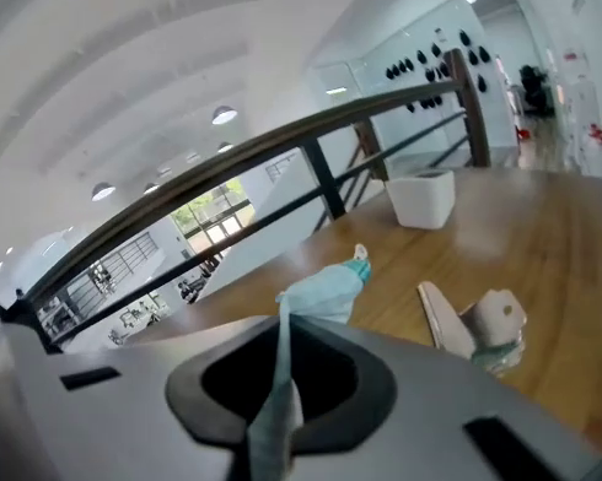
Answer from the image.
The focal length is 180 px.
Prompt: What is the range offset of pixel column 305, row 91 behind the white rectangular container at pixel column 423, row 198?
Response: by 2.49 metres

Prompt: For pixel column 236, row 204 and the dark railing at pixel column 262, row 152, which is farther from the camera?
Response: I think pixel column 236, row 204.

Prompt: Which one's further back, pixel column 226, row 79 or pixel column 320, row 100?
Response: Farther: pixel column 226, row 79

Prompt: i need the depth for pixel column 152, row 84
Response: I'd estimate 2.21 metres.

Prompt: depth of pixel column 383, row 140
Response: Around 3.85 metres.

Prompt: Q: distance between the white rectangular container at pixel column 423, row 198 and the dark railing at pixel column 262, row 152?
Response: My estimate is 0.43 metres.

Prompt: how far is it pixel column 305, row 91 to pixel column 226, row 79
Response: That's roughly 2.37 metres.

